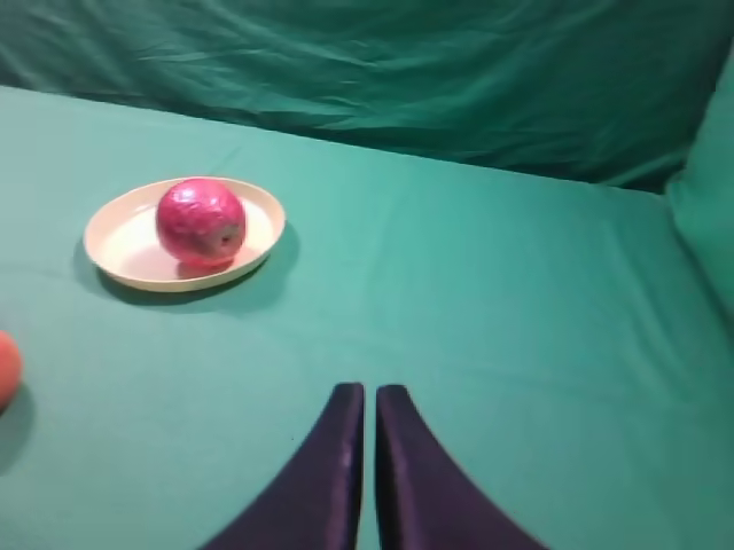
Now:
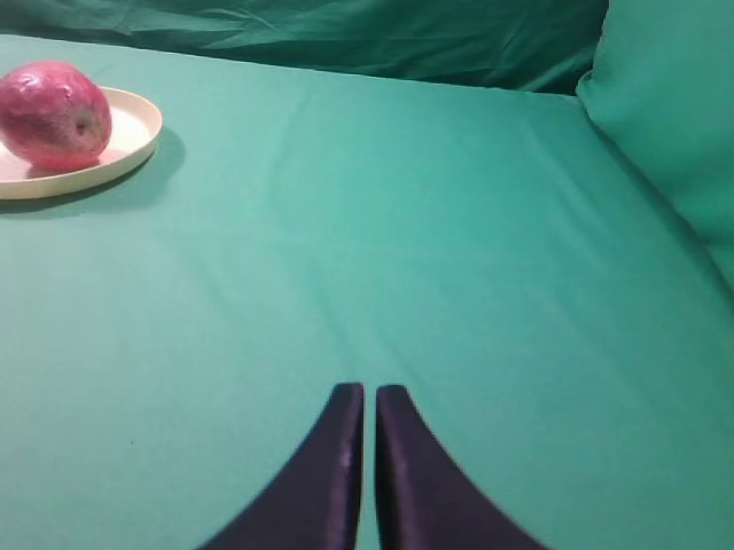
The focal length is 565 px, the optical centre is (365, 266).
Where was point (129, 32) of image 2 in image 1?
[256, 112]
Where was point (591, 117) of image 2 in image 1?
[676, 224]
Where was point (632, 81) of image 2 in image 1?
[718, 204]
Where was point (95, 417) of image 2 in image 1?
[229, 508]
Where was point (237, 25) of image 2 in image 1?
[350, 111]
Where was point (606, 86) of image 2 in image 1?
[694, 196]
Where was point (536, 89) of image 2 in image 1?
[624, 184]
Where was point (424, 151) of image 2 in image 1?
[509, 256]
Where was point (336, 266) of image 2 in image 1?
[421, 379]
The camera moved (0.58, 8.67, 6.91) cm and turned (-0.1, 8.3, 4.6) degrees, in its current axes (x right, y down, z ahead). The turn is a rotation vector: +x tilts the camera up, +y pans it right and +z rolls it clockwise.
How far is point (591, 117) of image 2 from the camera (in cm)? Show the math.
Same point in image 1: (676, 224)
Lens distortion: small
Without the rotation = (676, 224) rotated by (0.1, -8.3, -4.6) degrees = (573, 206)
Disparity in y = 206 - 117 = 89 px
Pixels from centre = 206 - 266 = -60 px
Depth = (focal length · move down - pixels from centre · move ahead) / disparity = (565 · 8.67 - (-60) · 6.91) / 89 = (4898.55 - (-414.6)) / 89 = 5313.15 / 89 = 59.7 cm
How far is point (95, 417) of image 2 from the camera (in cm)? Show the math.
Same point in image 1: (229, 508)
Lens distortion: small
Without the rotation = (229, 508) rotated by (0.1, -8.3, -4.6) degrees = (160, 532)
Disparity in y = 532 - 417 = 115 px
Pixels from centre = 532 - 266 = 266 px
Depth = (focal length · move down - pixels from centre · move ahead) / disparity = (565 · 8.67 - 266 · 6.91) / 115 = (4898.55 - 1838.06) / 115 = 3060.49 / 115 = 26.6 cm
